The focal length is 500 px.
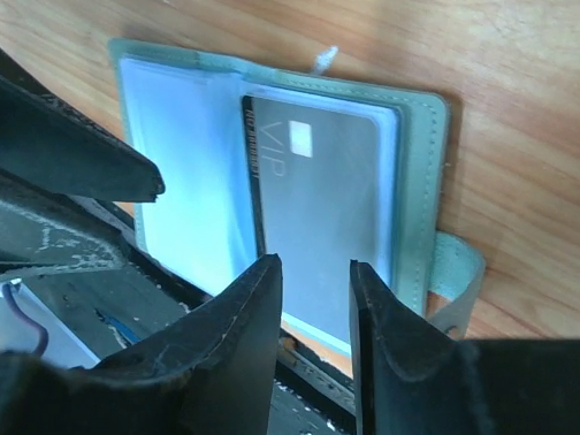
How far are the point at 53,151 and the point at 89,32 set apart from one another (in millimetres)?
101

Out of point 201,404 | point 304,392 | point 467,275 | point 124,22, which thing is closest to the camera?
point 201,404

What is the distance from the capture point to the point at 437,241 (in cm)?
14.2

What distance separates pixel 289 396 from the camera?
237 mm

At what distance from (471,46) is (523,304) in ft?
0.239

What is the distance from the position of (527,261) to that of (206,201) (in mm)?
123

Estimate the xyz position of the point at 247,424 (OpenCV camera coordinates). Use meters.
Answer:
(-0.008, 0.040, 0.098)

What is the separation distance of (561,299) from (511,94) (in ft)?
0.187

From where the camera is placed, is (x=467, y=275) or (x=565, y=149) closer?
(x=565, y=149)

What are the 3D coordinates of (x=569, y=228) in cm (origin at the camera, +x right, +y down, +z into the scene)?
(7.1, 0.3, 12.0)

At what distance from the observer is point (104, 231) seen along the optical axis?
14.1cm

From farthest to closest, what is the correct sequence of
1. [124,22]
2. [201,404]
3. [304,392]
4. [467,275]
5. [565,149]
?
[304,392], [124,22], [467,275], [565,149], [201,404]

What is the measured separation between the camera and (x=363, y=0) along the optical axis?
0.135 m

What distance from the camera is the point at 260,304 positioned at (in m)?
0.113

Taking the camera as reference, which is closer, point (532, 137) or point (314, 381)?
point (532, 137)

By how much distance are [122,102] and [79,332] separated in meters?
0.227

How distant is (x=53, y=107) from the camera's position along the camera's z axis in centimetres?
15.2

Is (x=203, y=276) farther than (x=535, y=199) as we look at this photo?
Yes

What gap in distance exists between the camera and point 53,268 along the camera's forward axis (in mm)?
148

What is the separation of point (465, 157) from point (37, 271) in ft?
0.412

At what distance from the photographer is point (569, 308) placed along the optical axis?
0.417 feet

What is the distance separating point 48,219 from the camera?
0.134m

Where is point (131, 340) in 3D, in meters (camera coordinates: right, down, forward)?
(-0.100, 0.078, 0.328)
